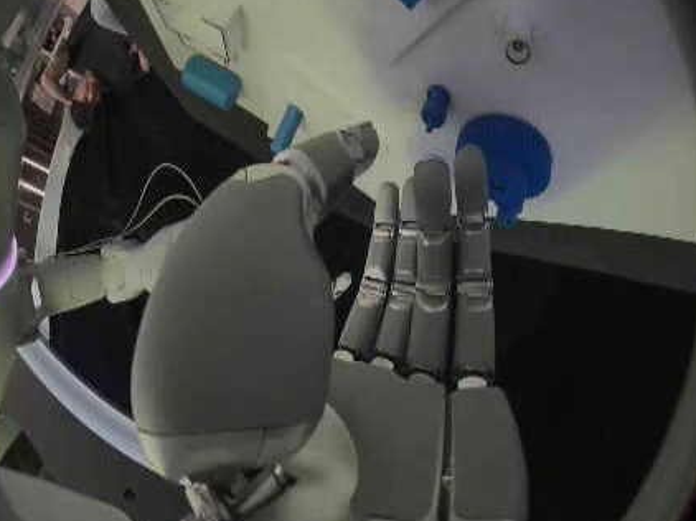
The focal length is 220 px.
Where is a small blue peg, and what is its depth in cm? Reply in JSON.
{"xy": [434, 106], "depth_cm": 10.0}
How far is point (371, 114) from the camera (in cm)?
15.1
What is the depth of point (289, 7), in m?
0.10
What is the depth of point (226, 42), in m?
0.12
